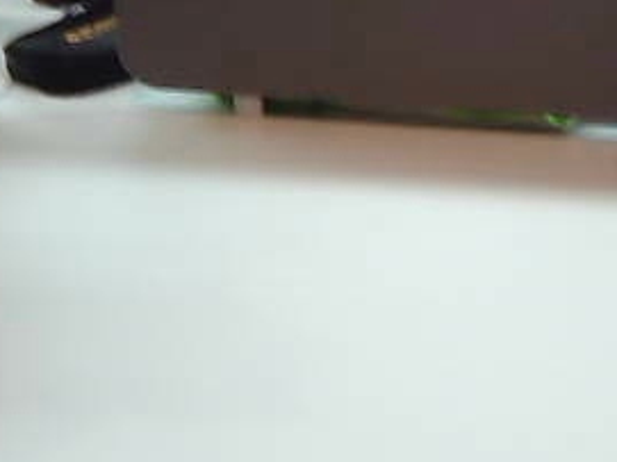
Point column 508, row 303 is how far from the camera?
About 614 millimeters
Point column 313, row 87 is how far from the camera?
About 839 millimeters
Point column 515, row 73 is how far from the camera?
About 811 millimeters
